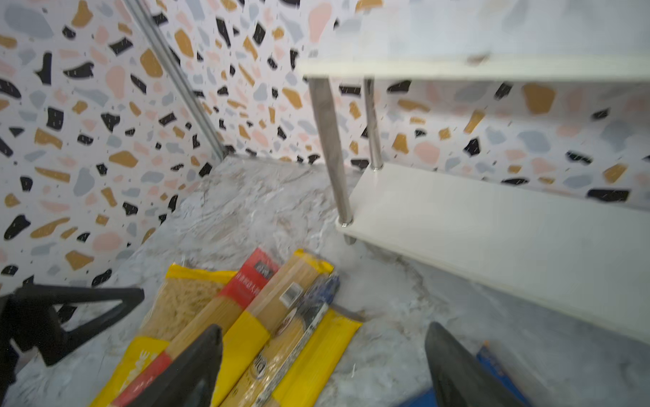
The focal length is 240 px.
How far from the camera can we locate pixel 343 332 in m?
0.38

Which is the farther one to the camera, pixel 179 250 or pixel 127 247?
pixel 127 247

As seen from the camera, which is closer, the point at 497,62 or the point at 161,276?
the point at 497,62

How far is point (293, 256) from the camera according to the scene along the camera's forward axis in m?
0.49

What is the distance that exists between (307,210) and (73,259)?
577mm

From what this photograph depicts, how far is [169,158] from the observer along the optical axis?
739 millimetres

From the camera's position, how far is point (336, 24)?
46.2 cm

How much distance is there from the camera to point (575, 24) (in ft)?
0.61

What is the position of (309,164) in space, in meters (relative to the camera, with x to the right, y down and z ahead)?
(-0.048, -0.114, 0.743)

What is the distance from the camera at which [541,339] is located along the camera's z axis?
13.69 inches

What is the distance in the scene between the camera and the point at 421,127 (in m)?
0.54

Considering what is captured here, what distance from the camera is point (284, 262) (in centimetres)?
52.0

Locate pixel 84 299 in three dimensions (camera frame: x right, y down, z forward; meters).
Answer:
(-0.203, 0.076, 0.204)

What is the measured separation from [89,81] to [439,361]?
816mm

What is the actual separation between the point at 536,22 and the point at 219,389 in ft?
1.75

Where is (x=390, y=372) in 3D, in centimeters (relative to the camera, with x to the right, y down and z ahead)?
(9.6, 23.2, 35.9)

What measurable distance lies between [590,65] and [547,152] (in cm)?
39.4

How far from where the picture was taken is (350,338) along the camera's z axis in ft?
1.25

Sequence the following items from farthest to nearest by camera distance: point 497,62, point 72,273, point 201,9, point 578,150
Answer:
1. point 72,273
2. point 201,9
3. point 578,150
4. point 497,62

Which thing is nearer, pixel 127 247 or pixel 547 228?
pixel 547 228

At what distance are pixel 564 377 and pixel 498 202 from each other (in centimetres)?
24.1

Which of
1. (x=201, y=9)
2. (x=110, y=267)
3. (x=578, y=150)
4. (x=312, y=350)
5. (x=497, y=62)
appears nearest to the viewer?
(x=497, y=62)

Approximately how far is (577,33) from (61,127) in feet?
2.78
